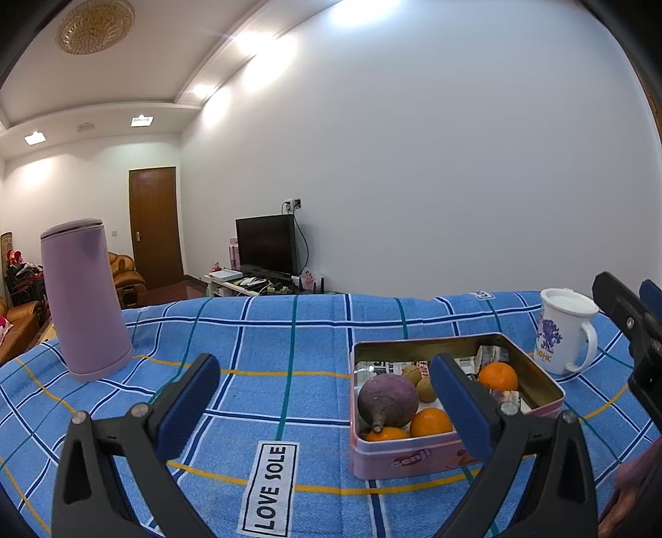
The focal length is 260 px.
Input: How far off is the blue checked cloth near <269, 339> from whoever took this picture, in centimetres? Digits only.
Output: 34.3
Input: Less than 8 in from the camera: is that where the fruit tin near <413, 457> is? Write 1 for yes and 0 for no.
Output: 1
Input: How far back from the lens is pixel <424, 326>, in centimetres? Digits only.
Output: 33.4
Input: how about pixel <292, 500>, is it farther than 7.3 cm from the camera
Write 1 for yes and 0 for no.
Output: 1
